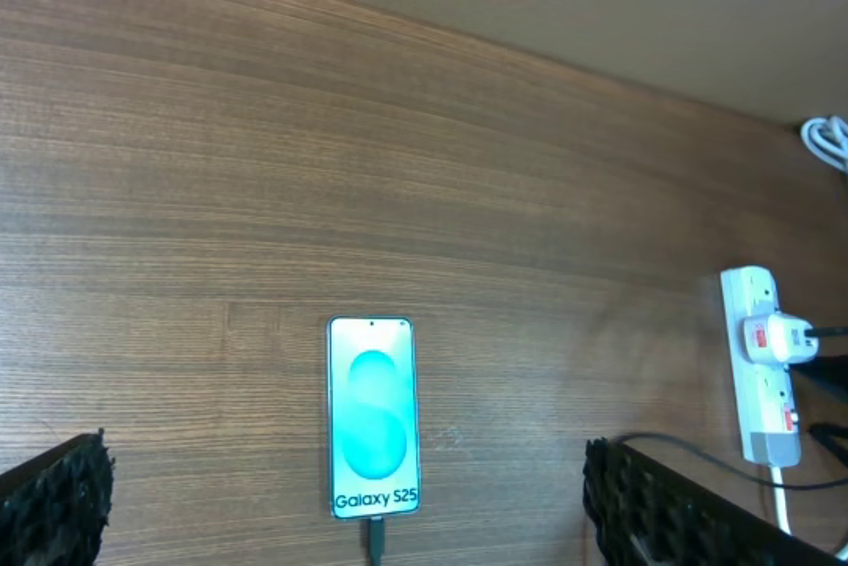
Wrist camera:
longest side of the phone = 14 centimetres.
